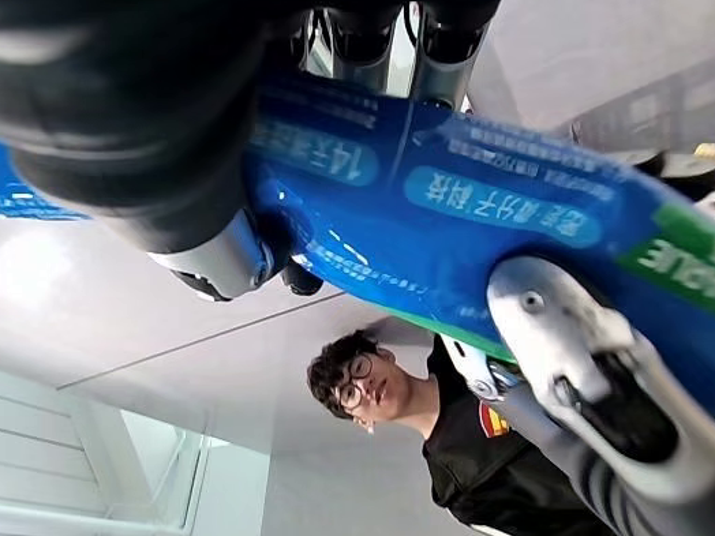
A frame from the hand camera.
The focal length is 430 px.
The camera sees the surface at (109, 161) at a depth of 59 mm.
In this image, the depth of the surface at (73, 192) is roughly 62 mm.
The z-distance from the camera to the surface at (98, 298) is 902 mm.
